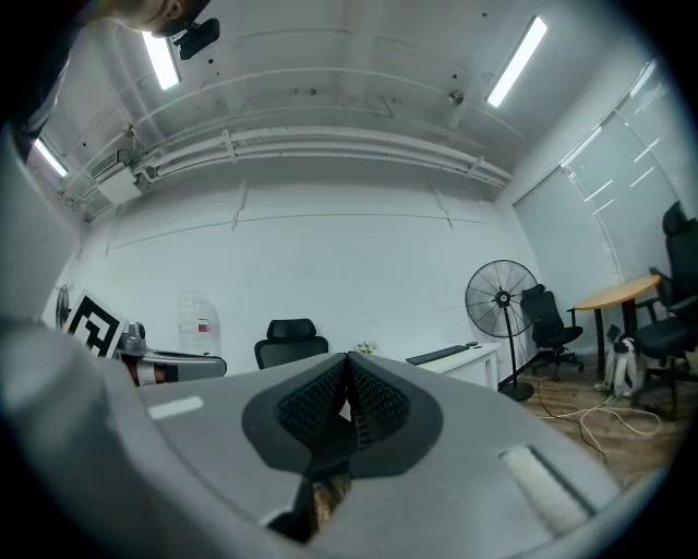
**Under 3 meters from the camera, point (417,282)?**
yes

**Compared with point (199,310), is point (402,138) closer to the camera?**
no

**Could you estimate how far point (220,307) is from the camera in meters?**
1.18 meters

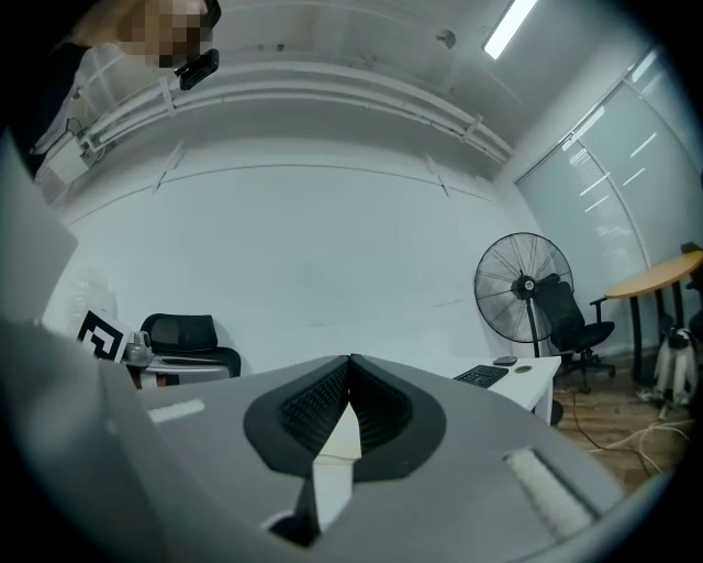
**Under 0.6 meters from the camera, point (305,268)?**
no

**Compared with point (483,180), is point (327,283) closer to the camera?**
yes

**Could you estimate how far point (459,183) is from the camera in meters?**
1.47 meters

